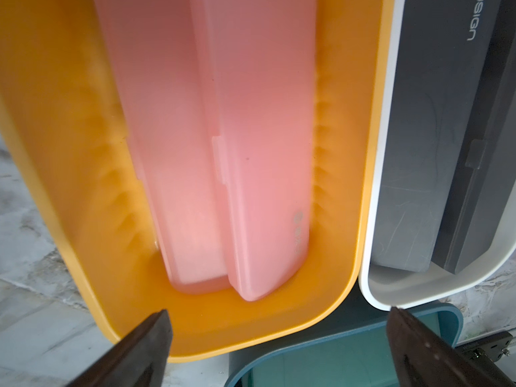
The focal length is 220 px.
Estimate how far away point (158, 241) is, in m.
0.158
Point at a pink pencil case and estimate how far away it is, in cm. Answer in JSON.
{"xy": [212, 49], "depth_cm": 11.4}
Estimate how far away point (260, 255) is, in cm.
16.5
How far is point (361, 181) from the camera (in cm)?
13.3
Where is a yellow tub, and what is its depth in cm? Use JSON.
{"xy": [32, 39], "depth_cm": 9.8}
